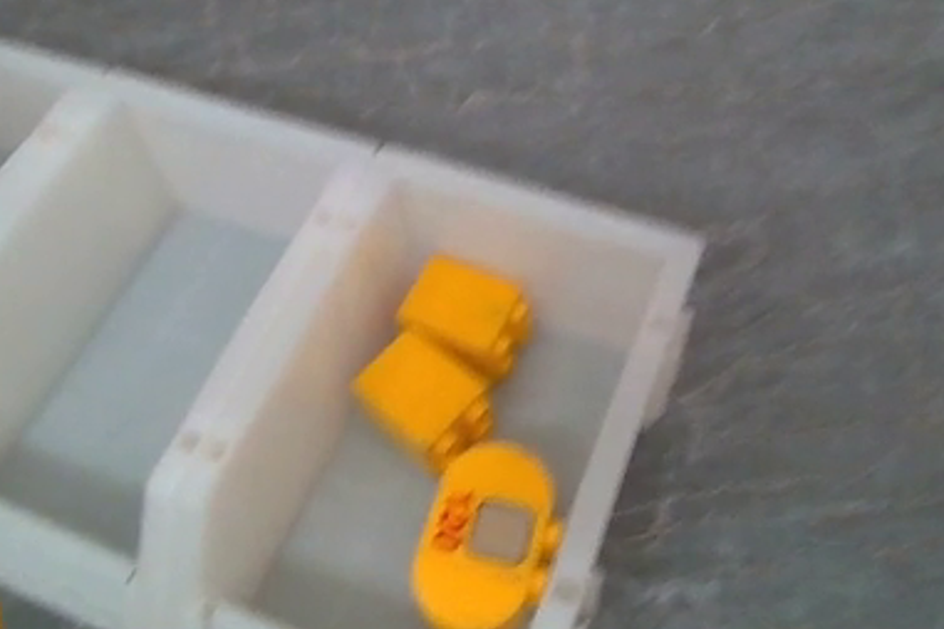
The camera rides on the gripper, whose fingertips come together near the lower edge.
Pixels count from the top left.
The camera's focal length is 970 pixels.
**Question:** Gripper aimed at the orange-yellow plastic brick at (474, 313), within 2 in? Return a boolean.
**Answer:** false

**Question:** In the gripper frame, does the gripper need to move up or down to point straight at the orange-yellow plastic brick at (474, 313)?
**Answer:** It's down in the gripper's frame.

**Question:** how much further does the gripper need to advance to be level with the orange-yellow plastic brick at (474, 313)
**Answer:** Something like 24.8 cm.

